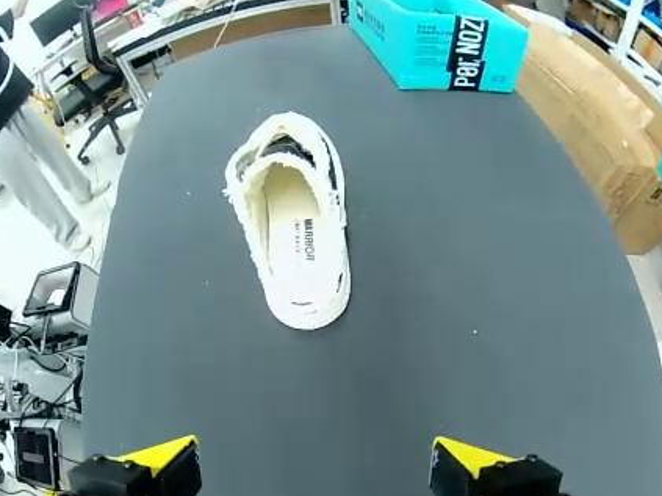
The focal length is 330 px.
I'd like to know how much farther the spot at pixel (363, 174) is than the spot at pixel (121, 418) from where the camera is.
Options: 0.140m | 0.070m
=> 0.140m
I'd like to know how much farther the spot at pixel (271, 237) is than the spot at pixel (379, 382) from where the camera is.
Options: 0.113m | 0.054m
=> 0.054m
I'd like to know how much farther the spot at pixel (273, 221) is than the spot at pixel (331, 191) from where the camera is.
Options: 0.050m | 0.033m | 0.076m | 0.115m
=> 0.050m
At what distance from the camera does the spot at pixel (115, 291) appear?
Options: 0.155m | 0.328m
=> 0.328m
In three-dimensional space, how far apart are the spot at pixel (115, 291) and the spot at pixel (273, 221)?
Options: 0.209m | 0.141m
=> 0.209m
Estimate the distance that separates the spot at pixel (363, 174) and the spot at pixel (379, 382).
Options: 0.239m | 0.117m
=> 0.239m
Work out how far the spot at pixel (331, 191) is from the spot at pixel (271, 237).
Options: 0.050m | 0.078m
=> 0.078m
